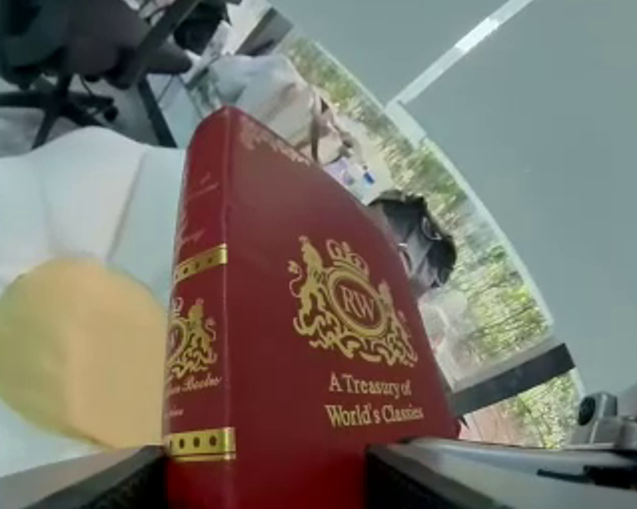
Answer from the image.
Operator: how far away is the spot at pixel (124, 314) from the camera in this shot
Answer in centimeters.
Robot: 44.3 cm
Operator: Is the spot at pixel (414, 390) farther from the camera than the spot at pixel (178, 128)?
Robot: nope
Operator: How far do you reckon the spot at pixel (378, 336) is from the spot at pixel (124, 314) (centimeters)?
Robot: 47.1 cm
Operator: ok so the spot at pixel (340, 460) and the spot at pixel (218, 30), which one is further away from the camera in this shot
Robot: the spot at pixel (218, 30)
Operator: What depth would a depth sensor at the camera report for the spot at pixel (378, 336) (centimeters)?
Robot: 14.5 cm
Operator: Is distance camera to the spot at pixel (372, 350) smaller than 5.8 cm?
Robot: nope
